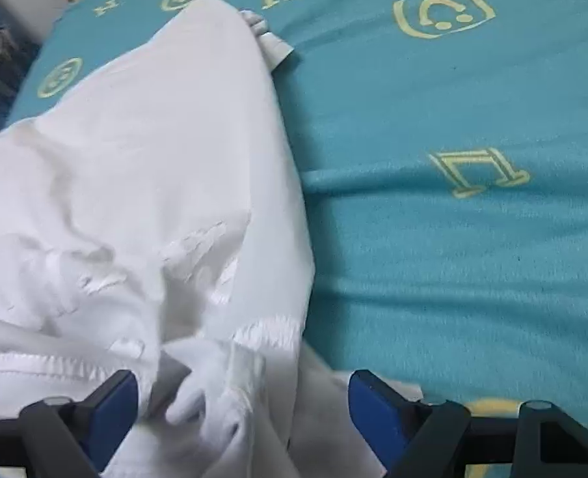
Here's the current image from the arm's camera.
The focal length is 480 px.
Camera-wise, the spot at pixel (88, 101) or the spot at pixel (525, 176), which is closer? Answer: The spot at pixel (525, 176)
